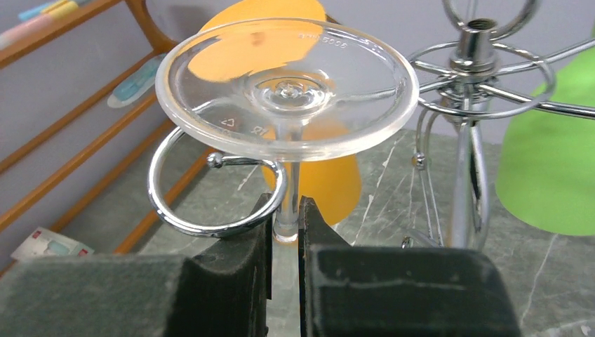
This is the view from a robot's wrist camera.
The scene depth at the surface at [387, 214] is 45 centimetres.
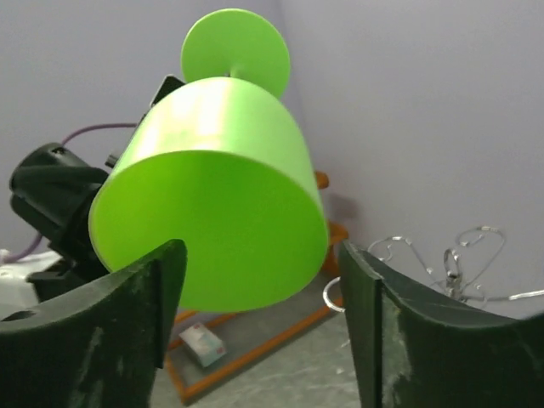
The scene depth at the surface at [21, 261] is 37 centimetres.
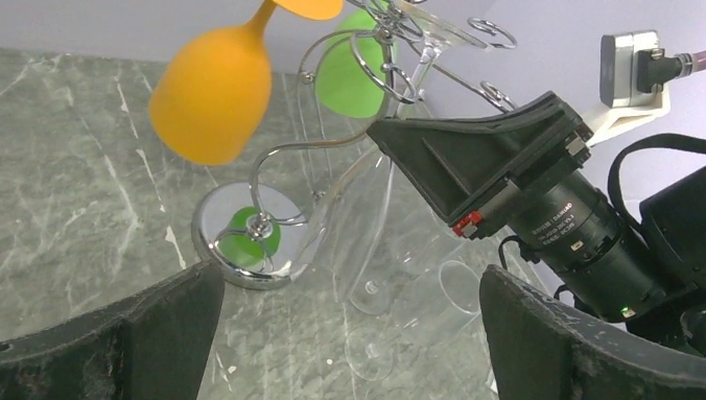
The scene depth at the surface at [350, 339] is 54 centimetres.
